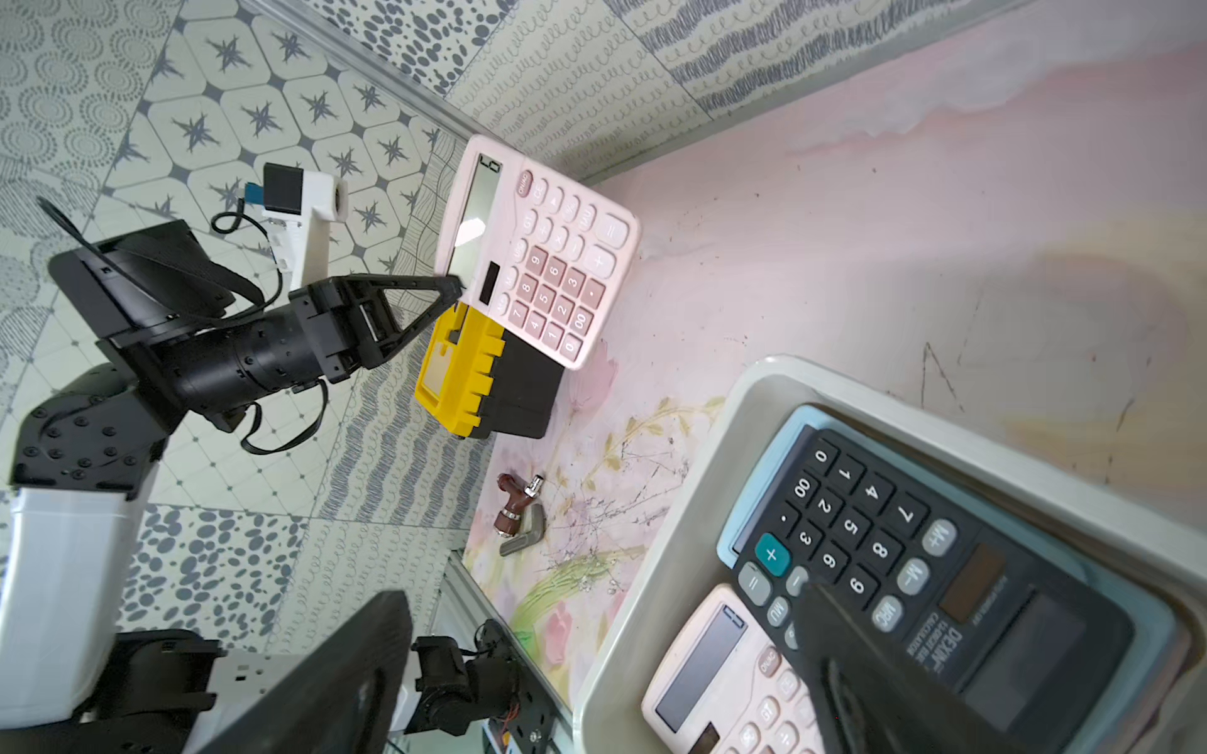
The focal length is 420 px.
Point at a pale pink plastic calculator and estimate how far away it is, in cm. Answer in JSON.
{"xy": [538, 242], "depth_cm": 31.6}
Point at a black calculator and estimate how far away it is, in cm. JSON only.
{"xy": [1020, 639], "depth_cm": 16.9}
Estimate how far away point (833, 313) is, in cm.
38.1
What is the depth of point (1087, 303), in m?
0.264
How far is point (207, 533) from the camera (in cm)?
61.5
